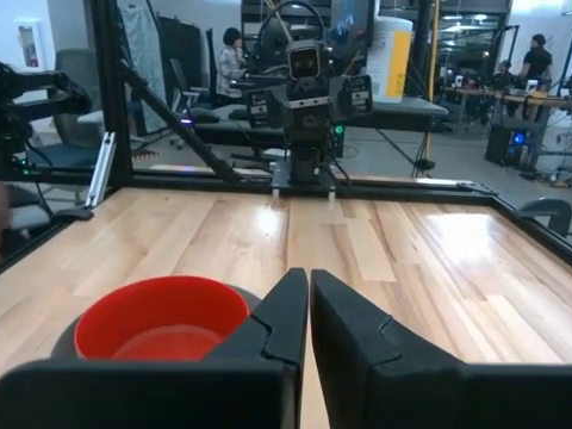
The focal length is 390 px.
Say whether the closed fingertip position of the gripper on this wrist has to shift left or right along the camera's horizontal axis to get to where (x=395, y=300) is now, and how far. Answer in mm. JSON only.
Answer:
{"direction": "right", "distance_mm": 115}

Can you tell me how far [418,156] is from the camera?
4.422 feet

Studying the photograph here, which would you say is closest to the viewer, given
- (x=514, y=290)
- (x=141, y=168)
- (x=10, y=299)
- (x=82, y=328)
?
(x=82, y=328)

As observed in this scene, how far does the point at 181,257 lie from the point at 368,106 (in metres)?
0.345

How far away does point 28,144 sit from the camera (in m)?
0.798

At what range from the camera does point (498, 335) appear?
391 mm

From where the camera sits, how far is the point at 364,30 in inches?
41.20

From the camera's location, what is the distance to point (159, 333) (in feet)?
1.023

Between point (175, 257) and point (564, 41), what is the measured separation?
4855 millimetres

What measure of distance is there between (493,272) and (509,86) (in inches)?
171.77

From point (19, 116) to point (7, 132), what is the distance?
5.2 cm

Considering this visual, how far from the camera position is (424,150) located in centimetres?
134.9

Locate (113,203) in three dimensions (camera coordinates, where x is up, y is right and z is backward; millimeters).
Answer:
(20, -311, -692)

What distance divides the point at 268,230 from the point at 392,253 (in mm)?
189

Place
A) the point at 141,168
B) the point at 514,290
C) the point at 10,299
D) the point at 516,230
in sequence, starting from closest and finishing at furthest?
the point at 10,299 < the point at 514,290 < the point at 516,230 < the point at 141,168

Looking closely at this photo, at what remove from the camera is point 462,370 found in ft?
0.118

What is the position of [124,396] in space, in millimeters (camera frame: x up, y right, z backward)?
(-16, -15, -34)

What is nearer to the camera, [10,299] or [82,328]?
[82,328]

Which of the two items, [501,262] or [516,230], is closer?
[501,262]

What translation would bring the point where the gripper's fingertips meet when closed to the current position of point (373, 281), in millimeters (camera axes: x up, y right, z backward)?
(-63, 99, -367)

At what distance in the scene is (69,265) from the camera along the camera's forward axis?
1.572ft

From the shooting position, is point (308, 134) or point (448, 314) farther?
point (308, 134)

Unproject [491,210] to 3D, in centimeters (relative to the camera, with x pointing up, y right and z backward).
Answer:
(0.8, 39.0, -74.0)

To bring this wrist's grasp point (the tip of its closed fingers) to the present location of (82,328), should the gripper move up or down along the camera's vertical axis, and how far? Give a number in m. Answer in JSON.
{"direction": "down", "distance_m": 0.059}

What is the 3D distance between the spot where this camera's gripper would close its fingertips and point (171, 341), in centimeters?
23.7

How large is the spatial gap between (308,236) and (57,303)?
0.341m

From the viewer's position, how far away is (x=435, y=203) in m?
0.766
